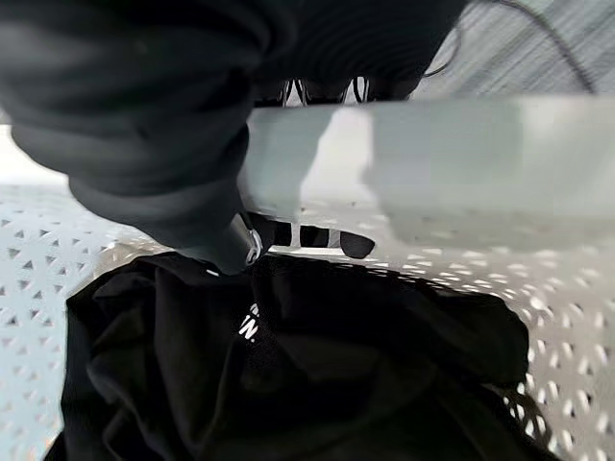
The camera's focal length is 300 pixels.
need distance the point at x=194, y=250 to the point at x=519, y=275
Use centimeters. 10.3 cm
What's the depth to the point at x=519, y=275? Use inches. 4.0 in
